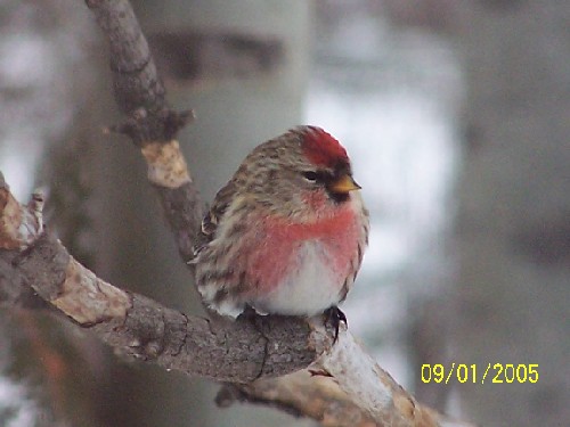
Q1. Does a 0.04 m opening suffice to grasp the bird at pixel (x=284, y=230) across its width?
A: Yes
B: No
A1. B

